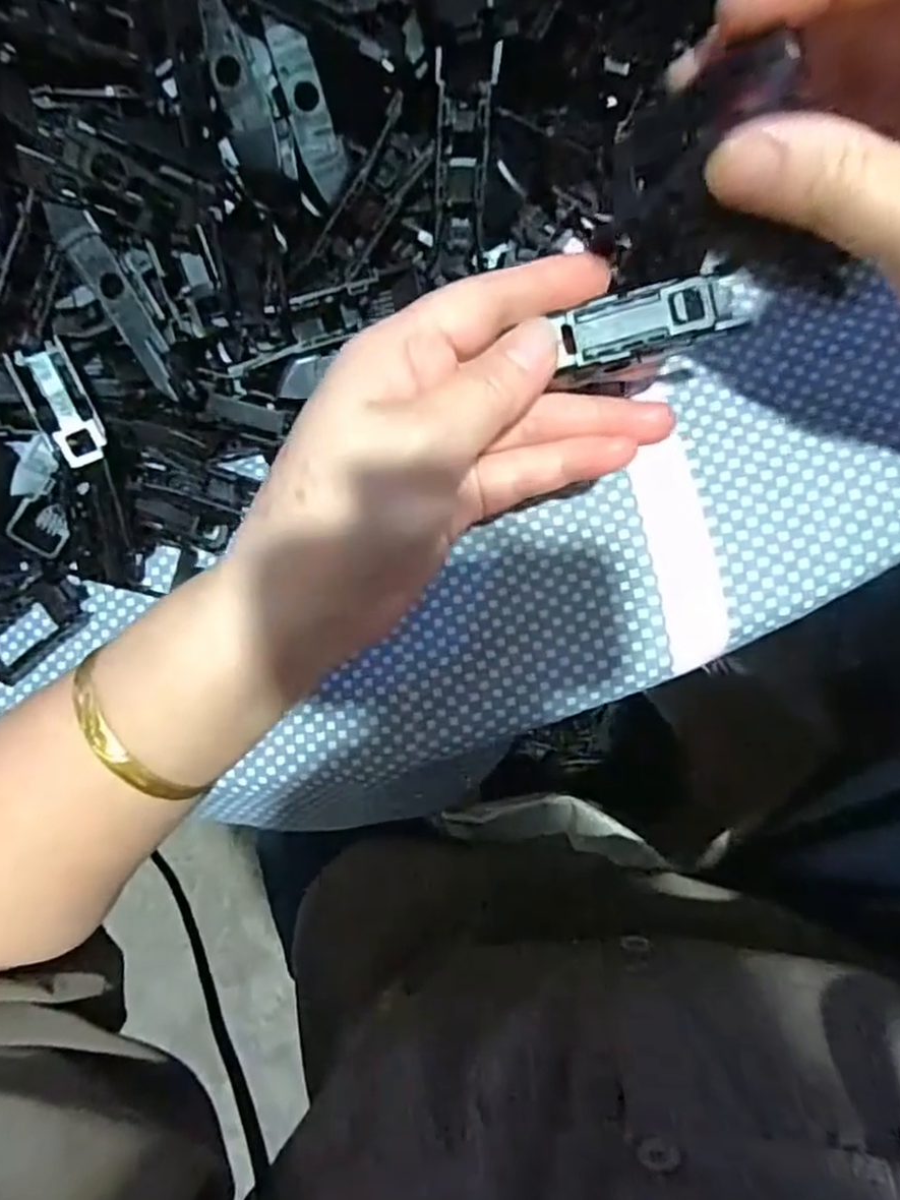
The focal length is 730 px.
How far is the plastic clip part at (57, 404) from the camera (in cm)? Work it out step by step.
Edge pixels: (33, 351), (90, 465)
Actual size ≈ 4.3 cm
Size in pixels = √((90 − 33)² + (465 − 351)²) = 127 px
Distance = focal length × actual size / size in pixels = 730 × 4.3 / 127 = 24.7 cm
